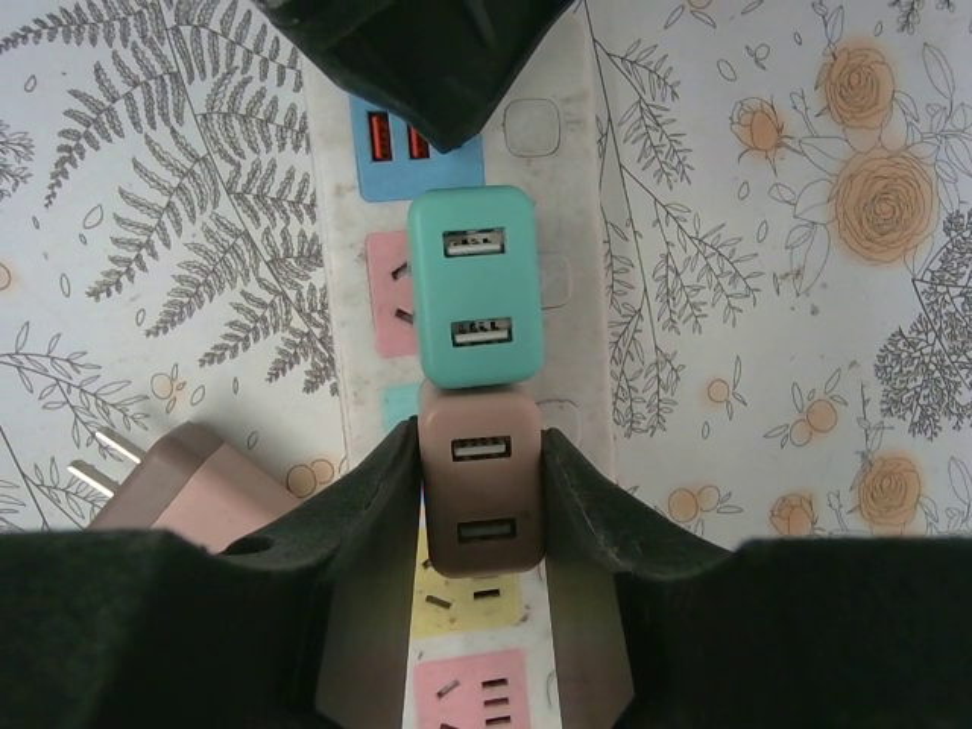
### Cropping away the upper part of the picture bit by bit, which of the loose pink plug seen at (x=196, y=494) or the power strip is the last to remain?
the loose pink plug

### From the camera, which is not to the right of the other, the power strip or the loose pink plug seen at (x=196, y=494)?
the loose pink plug

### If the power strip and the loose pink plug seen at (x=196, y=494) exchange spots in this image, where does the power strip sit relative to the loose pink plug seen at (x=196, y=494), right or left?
left

